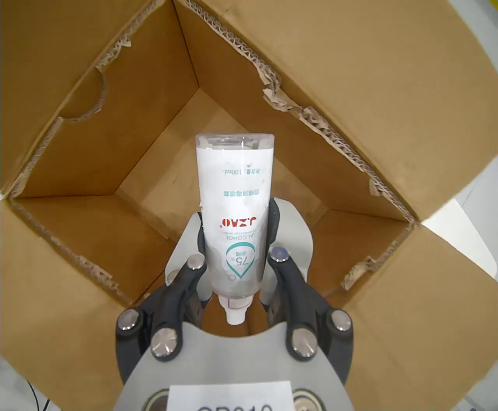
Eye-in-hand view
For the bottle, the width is 0.03 metres.
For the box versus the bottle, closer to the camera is the bottle.
